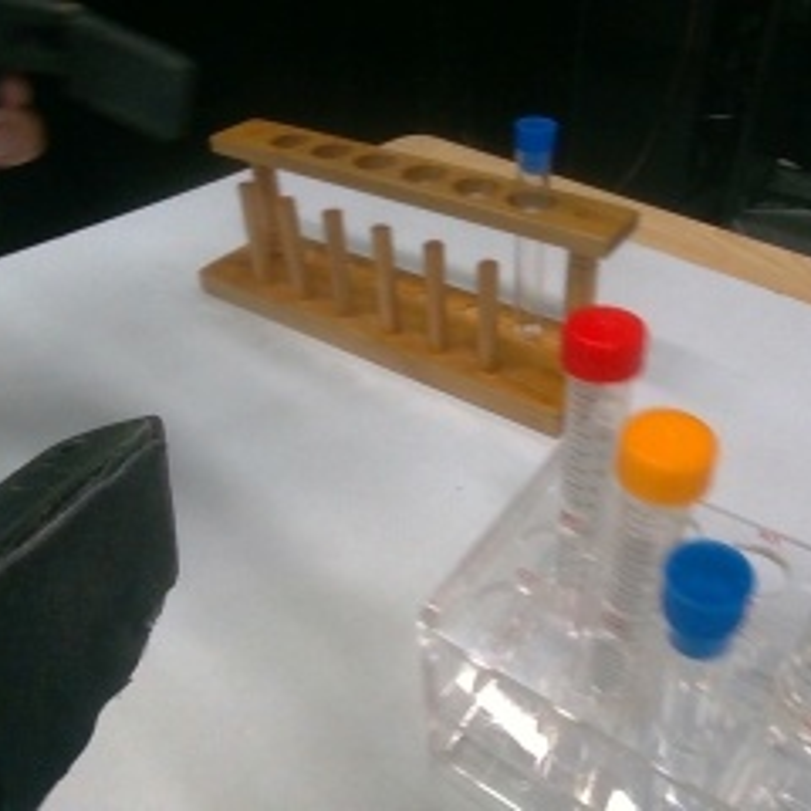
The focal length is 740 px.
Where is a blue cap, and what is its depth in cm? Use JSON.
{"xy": [707, 582], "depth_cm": 13.2}
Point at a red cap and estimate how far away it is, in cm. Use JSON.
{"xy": [603, 332], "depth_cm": 17.6}
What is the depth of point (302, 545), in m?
0.29
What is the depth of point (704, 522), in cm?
20.5
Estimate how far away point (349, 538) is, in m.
0.29
